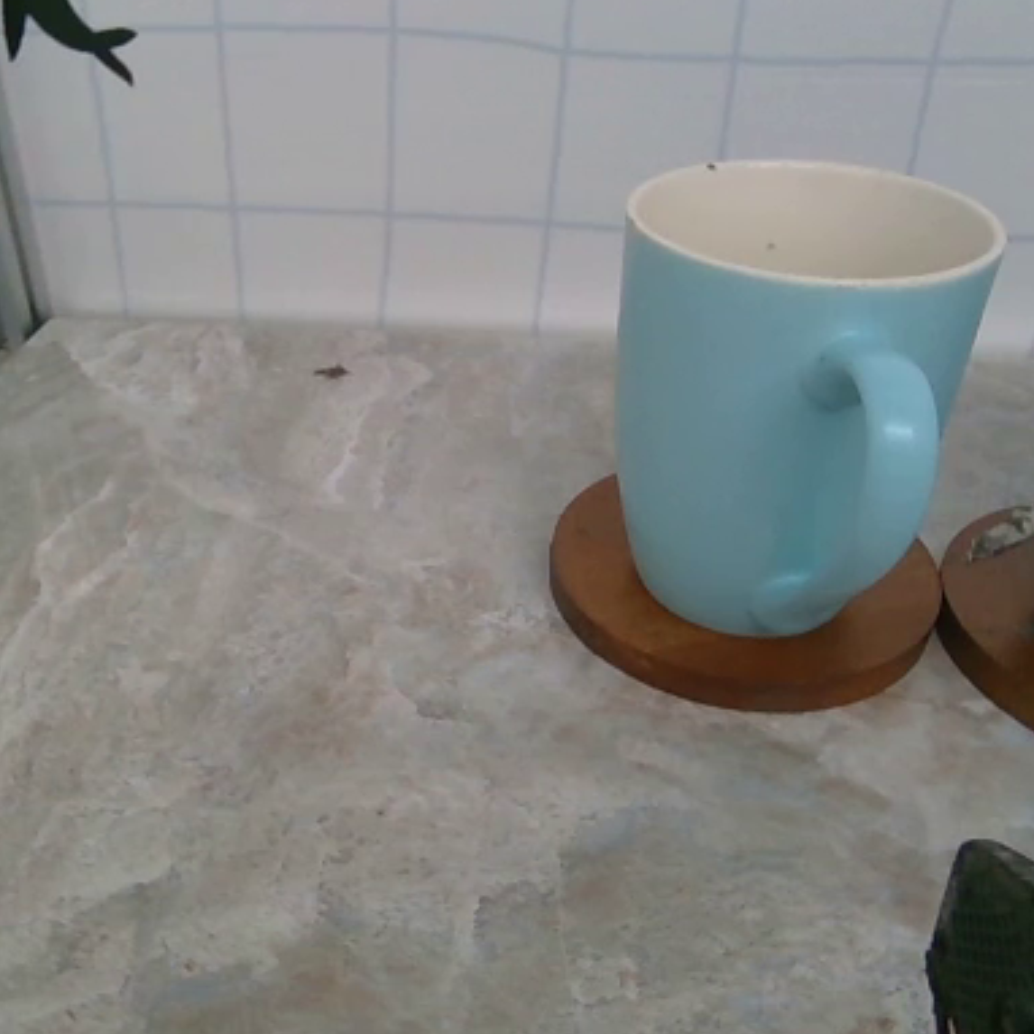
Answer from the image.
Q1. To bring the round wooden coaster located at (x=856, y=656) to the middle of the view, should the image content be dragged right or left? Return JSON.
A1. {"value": "left"}

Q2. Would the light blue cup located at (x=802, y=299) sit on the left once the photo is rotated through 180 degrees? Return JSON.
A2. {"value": "yes"}

